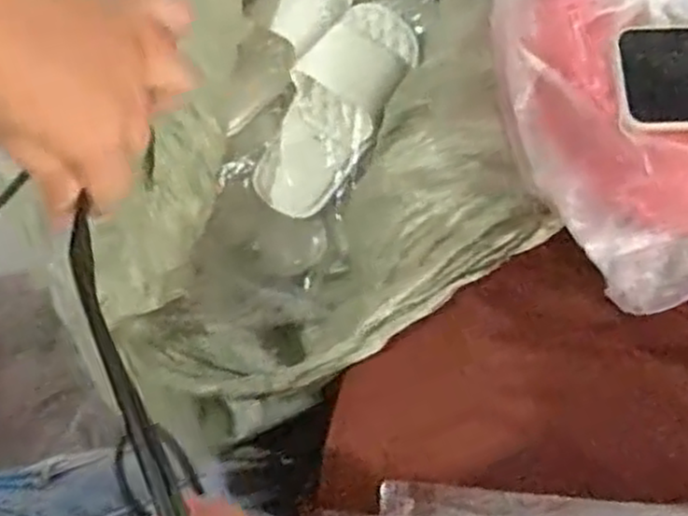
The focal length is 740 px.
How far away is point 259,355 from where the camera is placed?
2.364 feet

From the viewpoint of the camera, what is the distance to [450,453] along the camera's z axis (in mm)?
594

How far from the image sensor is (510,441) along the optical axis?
0.588 m

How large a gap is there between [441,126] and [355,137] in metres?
0.135

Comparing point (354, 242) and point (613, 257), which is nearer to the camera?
point (613, 257)

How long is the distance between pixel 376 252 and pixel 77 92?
391 mm

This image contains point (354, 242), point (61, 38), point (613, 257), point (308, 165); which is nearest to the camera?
point (61, 38)

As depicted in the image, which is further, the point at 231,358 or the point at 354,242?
the point at 231,358

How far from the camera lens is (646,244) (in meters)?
0.581

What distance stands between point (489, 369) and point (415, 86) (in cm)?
25.7

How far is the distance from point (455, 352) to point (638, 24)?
0.283 metres

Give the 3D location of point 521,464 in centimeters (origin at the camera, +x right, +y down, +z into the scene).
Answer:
(14.1, 16.4, 58.1)

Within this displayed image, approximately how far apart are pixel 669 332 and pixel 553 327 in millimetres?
94

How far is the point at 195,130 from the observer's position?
68.9 centimetres

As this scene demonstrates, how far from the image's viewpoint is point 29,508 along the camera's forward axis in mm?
357

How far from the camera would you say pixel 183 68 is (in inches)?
11.97

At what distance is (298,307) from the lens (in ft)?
2.352

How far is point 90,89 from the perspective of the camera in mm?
256

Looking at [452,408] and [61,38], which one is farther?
[452,408]

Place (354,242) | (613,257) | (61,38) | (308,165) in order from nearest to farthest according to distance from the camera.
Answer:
(61,38), (613,257), (354,242), (308,165)

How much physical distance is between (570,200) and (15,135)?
0.421 m

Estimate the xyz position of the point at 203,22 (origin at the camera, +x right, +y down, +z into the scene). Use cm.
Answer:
(-14.0, -23.6, 75.3)

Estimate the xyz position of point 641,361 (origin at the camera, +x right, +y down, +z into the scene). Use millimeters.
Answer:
(241, 84, 592)
